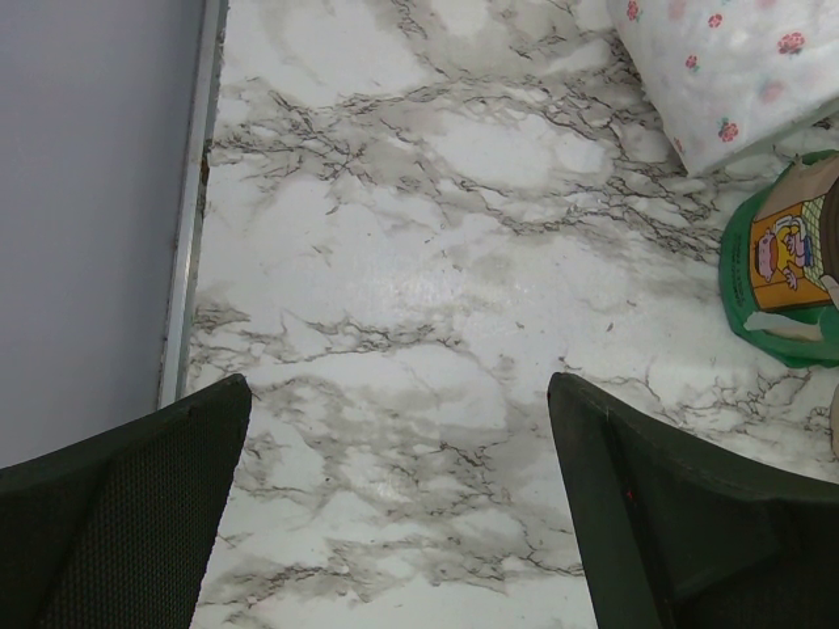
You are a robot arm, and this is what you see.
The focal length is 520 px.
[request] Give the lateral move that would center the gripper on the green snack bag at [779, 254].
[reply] 0.180 meters to the right
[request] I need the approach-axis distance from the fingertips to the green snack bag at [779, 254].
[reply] ~0.100 meters
